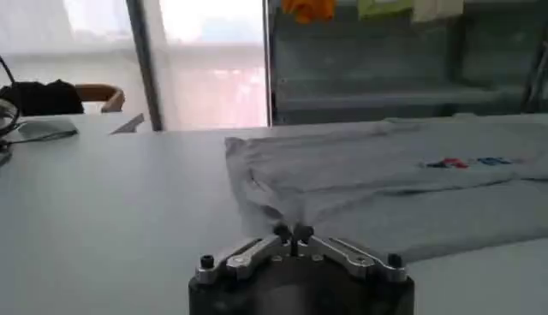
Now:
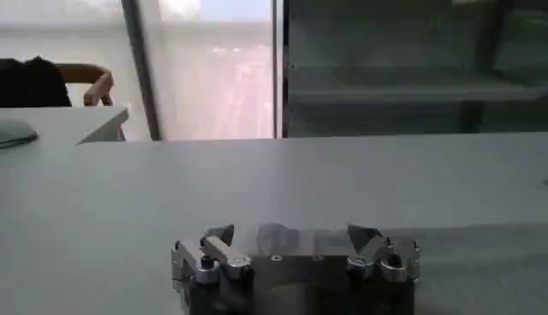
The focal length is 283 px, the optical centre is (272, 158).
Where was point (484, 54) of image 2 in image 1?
[453, 64]
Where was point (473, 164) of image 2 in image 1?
[402, 138]
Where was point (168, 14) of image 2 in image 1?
[172, 38]
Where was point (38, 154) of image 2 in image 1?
[80, 142]
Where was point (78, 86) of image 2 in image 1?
[93, 103]
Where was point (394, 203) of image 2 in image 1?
[336, 160]
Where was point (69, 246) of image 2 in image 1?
[115, 186]
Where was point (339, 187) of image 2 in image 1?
[299, 152]
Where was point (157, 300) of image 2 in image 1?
[174, 206]
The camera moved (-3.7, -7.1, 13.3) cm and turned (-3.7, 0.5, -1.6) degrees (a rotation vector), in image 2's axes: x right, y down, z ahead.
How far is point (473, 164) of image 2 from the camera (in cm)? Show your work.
Same point in image 1: (402, 138)
Lens distortion: small
Corrected for the turn = (402, 138) rotated by (3.7, -0.5, 1.6) degrees = (401, 123)
Disparity in x = 401 - 473 = -72 px
Pixels from centre = 401 - 272 = 129 px
Depth = (focal length * move right - pixels from centre * move ahead) / disparity = (283 * (-3.7) - 129 * 13.3) / (-72) = (-1047.1 - 1715.7) / (-72) = -2762.8 / (-72) = 38.4 cm
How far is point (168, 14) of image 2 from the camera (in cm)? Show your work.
Same point in image 1: (172, 38)
Lens distortion: small
Corrected for the turn = (172, 38) rotated by (3.7, -0.5, 1.6) degrees = (170, 12)
Disparity in x = 170 - 168 = 2 px, too small to triangulate
Depth by eye ~ 138.2 cm
